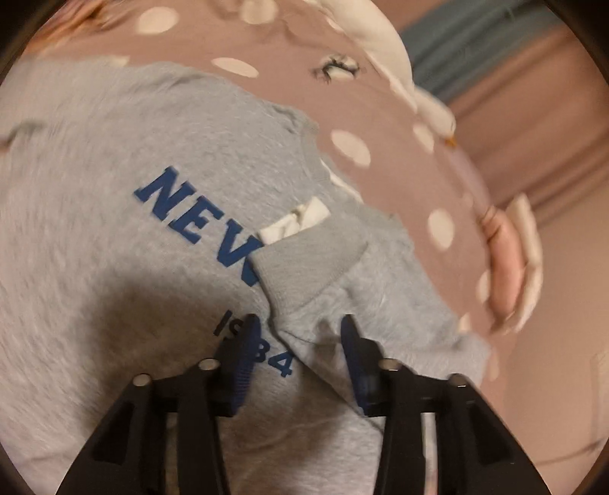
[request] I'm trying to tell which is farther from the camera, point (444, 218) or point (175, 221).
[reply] That's point (444, 218).
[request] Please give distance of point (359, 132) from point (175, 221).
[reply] 0.308 m
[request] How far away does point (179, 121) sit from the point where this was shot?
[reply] The depth is 0.132 m.
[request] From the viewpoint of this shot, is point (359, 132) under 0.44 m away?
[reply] Yes
